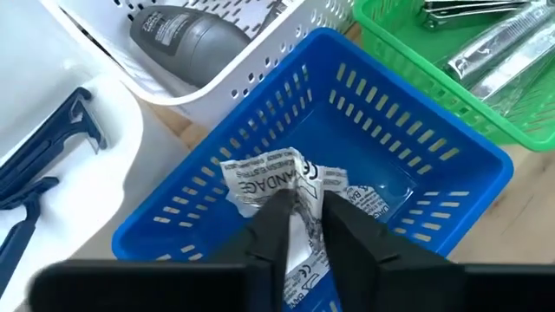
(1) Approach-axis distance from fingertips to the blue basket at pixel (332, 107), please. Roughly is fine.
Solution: 90 mm
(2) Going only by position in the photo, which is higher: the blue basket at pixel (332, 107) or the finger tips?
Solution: The blue basket at pixel (332, 107)
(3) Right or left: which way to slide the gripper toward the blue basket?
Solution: Right
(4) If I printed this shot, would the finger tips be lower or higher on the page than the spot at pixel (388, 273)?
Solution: Higher
